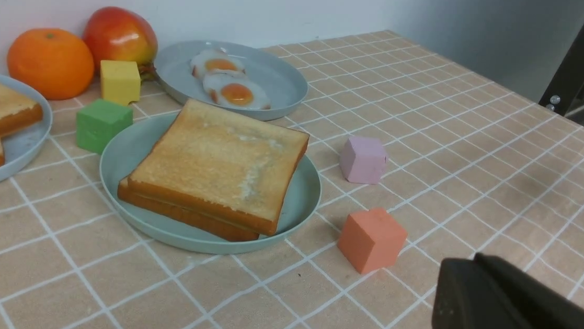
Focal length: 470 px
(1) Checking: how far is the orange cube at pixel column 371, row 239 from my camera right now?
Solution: 0.346 meters
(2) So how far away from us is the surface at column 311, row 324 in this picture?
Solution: 0.311 meters
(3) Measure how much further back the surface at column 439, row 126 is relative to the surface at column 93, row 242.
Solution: 0.297 meters
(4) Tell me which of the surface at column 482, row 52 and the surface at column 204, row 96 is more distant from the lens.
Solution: The surface at column 482, row 52
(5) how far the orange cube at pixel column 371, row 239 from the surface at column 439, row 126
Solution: 0.329 meters
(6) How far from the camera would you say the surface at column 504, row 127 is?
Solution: 0.671 meters
